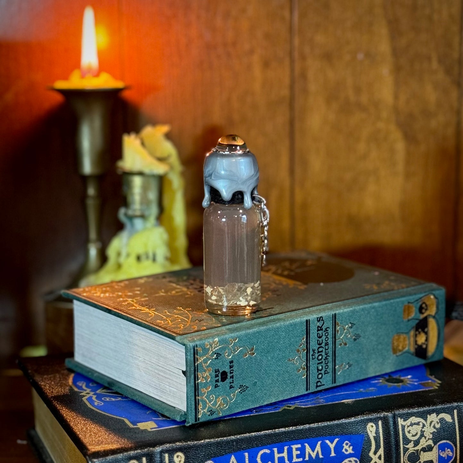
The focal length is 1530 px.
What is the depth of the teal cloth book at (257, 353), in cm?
62.2
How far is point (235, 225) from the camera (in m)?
0.611
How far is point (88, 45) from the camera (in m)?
0.744
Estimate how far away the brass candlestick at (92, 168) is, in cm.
75.6
